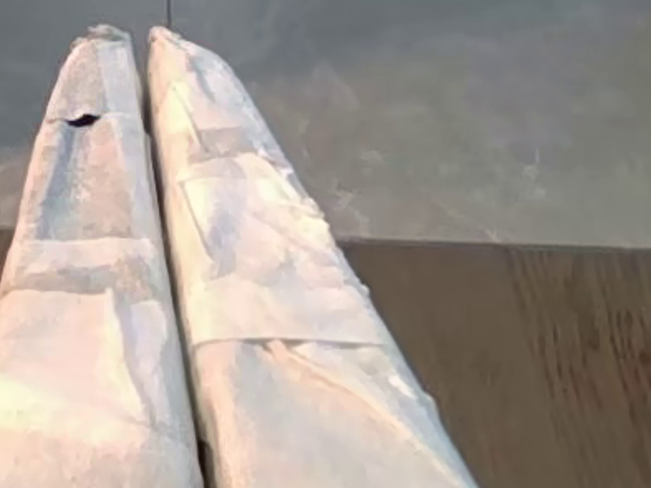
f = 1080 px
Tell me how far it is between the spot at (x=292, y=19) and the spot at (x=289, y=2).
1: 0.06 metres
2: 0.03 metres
2
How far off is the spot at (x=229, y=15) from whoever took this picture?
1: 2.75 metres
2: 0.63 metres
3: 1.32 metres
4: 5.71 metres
3
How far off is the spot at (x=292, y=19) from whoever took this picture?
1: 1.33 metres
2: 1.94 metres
1
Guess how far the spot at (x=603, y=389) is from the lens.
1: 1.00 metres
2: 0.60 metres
1
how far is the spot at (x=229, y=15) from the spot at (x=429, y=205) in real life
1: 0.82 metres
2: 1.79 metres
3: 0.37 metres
3
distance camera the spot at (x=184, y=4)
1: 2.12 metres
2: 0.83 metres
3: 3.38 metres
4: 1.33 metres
4
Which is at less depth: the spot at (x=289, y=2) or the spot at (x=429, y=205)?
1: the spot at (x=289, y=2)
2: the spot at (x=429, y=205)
2
